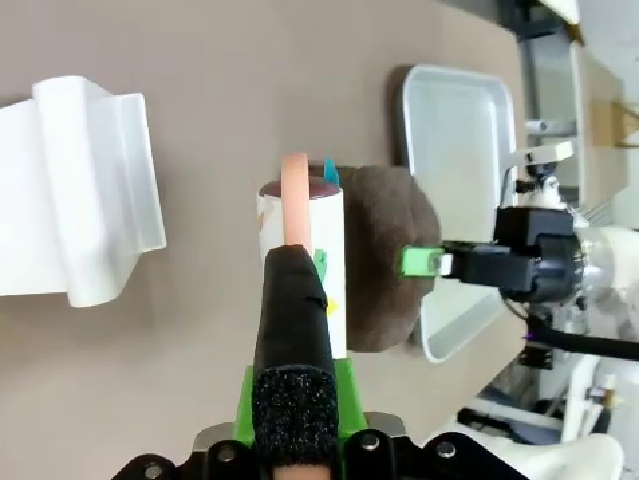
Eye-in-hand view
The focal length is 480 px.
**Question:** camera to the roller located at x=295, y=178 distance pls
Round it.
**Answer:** Its depth is about 20 cm.

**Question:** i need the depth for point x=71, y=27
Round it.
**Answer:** Its depth is about 27 cm.

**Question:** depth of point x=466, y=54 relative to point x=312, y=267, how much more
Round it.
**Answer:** 50 cm more distance.

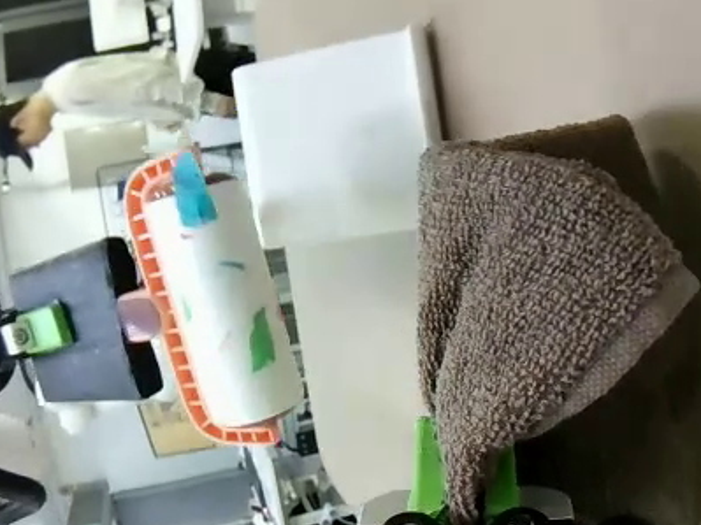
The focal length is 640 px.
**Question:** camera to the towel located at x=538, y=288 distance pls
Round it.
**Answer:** Its depth is about 11 cm.

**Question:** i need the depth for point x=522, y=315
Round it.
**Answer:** Its depth is about 11 cm.

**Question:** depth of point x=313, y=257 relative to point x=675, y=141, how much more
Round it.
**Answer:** 47 cm more distance.

